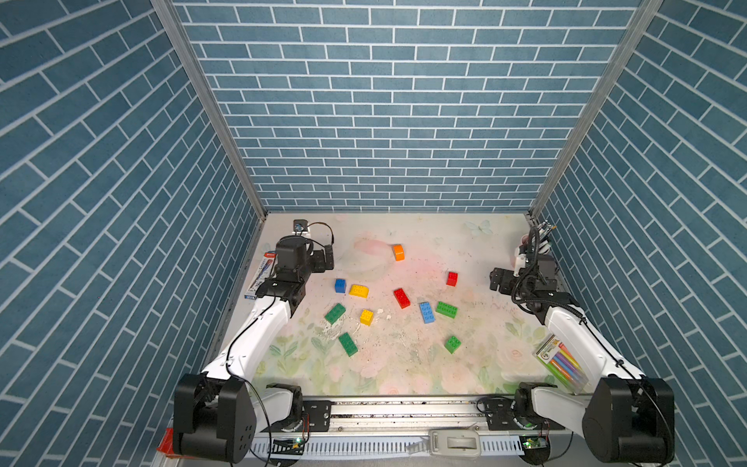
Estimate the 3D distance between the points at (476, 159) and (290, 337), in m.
0.895
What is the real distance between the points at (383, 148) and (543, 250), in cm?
66.1
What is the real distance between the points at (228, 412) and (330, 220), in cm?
88.6
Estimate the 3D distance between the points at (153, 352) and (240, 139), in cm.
70.1
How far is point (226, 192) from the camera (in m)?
1.007
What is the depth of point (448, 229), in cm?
118.6
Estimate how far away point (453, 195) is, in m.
1.201
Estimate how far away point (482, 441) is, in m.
0.720
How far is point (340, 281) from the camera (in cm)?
97.4
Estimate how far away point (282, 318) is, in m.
0.556
